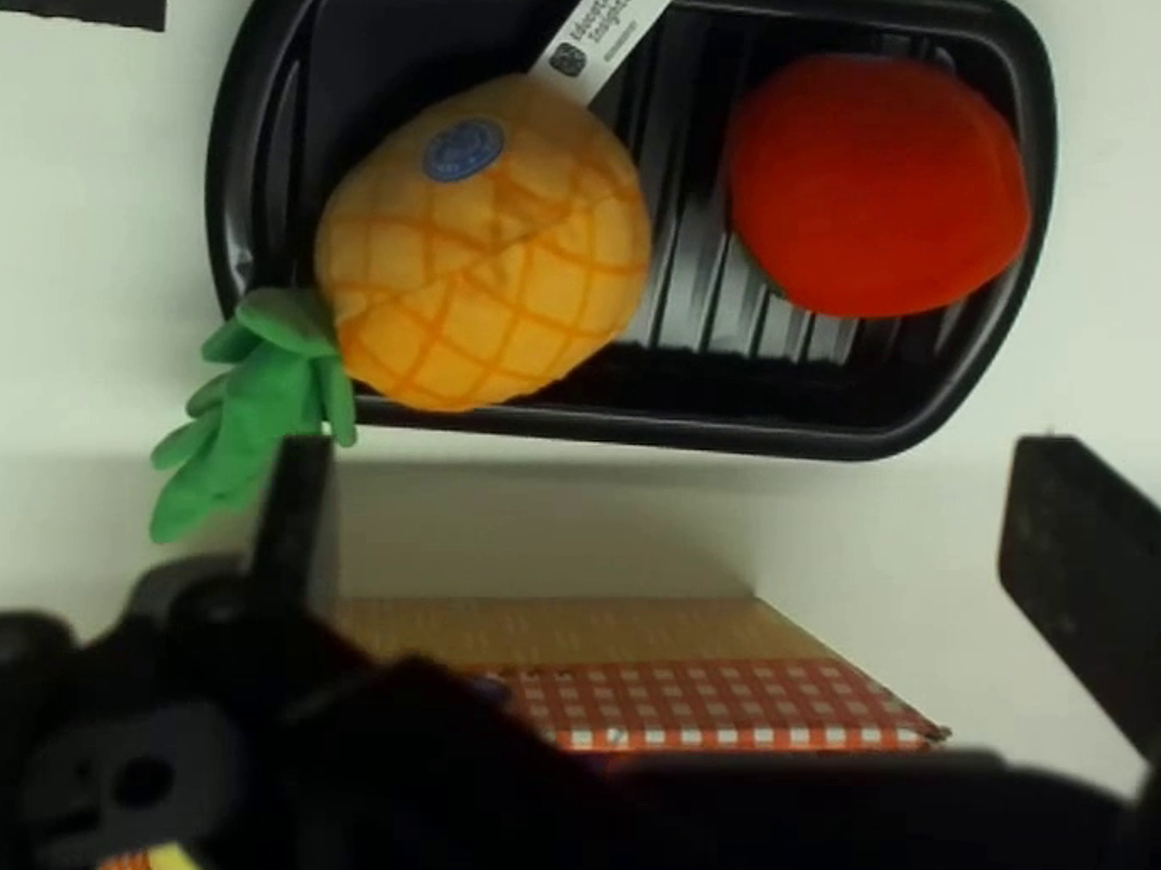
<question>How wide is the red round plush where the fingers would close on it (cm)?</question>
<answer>Looks like 7.9 cm.</answer>
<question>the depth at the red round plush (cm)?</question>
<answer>33.3 cm.</answer>
